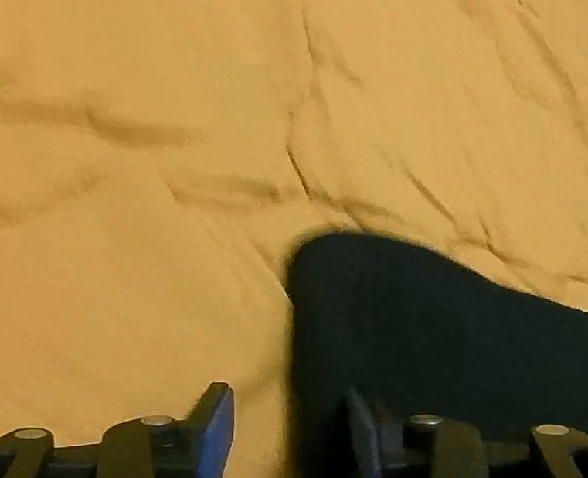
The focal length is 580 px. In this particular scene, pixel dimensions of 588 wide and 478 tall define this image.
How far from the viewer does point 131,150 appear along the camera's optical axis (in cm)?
15.2

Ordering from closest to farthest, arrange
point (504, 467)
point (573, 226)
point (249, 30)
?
point (504, 467), point (249, 30), point (573, 226)

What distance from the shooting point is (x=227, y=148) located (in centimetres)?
17.4

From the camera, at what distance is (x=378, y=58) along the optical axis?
0.241m

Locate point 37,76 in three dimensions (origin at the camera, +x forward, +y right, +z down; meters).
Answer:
(0.141, -0.069, -0.044)

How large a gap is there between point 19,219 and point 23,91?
0.036 metres

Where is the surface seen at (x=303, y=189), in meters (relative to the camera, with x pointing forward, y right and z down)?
(0.191, 0.003, -0.016)

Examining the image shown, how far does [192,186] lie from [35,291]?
0.056 m

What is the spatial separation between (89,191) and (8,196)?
0.86 inches

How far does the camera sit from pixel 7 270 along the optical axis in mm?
122

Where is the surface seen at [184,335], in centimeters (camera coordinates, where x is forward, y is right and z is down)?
(14.4, -2.8, 2.5)

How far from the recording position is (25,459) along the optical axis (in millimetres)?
81

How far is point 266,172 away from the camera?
183 mm

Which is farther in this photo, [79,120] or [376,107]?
[376,107]

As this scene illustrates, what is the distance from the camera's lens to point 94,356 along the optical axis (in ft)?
0.420

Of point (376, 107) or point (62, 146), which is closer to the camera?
point (62, 146)

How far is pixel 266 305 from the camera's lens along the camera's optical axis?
16.5 cm

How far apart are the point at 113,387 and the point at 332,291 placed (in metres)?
0.073

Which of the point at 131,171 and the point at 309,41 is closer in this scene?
the point at 131,171

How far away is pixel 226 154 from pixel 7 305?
0.265 feet

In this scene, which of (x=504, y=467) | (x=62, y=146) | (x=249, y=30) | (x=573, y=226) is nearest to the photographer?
(x=504, y=467)

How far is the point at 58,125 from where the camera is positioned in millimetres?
141

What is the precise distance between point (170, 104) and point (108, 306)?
65 millimetres
